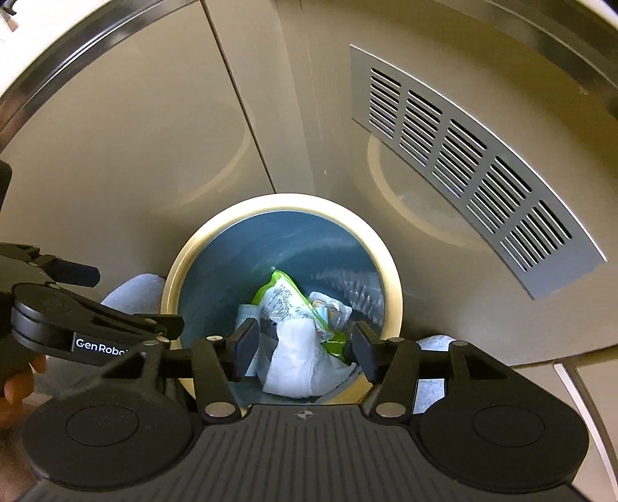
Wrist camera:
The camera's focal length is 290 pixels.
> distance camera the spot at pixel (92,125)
18.3 cm
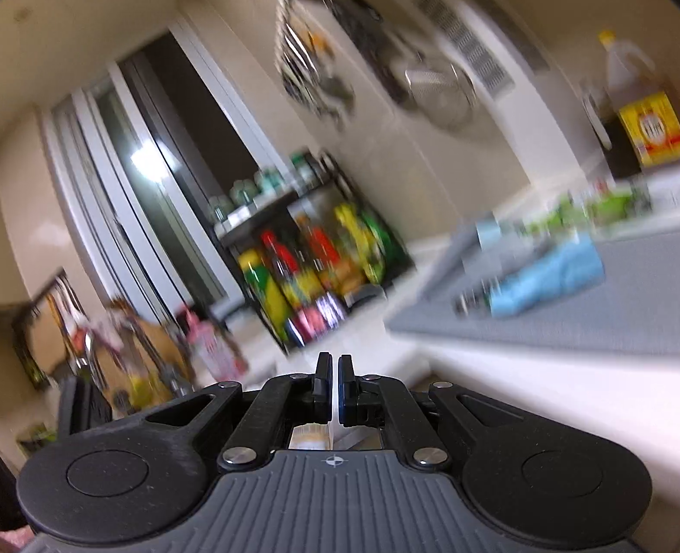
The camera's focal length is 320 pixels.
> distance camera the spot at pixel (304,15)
53.9 cm
